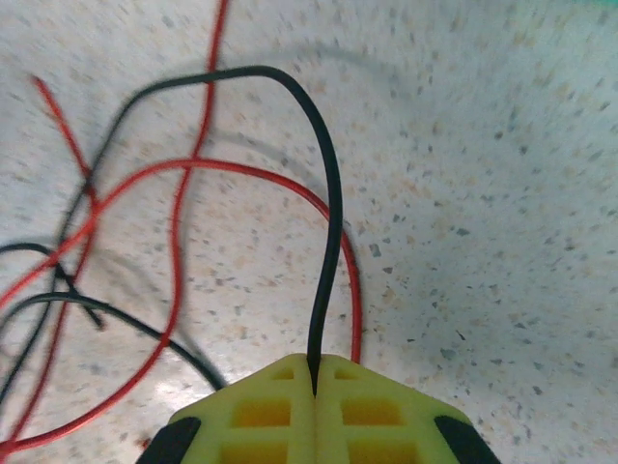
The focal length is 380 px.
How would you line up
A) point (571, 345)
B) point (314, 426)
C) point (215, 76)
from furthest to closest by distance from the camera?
point (215, 76), point (571, 345), point (314, 426)

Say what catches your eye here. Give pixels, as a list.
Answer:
- red cable (223, 165)
- black cable (332, 243)

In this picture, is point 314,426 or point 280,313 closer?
point 314,426

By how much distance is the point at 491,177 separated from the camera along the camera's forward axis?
0.12m

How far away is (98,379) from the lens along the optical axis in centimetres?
15.3

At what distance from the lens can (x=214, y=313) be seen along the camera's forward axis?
0.462 ft

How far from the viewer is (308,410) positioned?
65 mm

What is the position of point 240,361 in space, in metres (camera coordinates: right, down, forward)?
(-0.025, 0.046, 0.138)

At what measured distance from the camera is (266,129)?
5.42 inches

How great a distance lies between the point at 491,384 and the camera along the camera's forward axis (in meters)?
0.12

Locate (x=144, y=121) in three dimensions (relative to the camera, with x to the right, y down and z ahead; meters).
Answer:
(-0.067, -0.046, 0.151)

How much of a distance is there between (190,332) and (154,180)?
6.1 cm

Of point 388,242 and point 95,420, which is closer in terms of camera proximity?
point 388,242

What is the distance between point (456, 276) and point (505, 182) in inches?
1.31

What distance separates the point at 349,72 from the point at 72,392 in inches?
6.59

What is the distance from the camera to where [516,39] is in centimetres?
11.8

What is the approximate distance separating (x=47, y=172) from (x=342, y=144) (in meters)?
0.13

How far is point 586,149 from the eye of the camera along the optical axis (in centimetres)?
11.2
